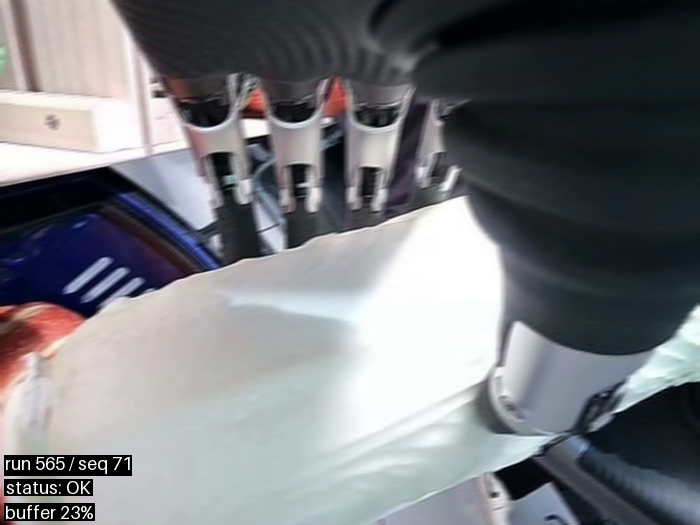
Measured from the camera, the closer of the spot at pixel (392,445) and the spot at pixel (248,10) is the spot at pixel (248,10).
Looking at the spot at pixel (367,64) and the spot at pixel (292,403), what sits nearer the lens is the spot at pixel (367,64).
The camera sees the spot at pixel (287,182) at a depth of 151 mm.
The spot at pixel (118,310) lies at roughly 128 mm from the camera.
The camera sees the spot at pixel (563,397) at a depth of 88 mm.
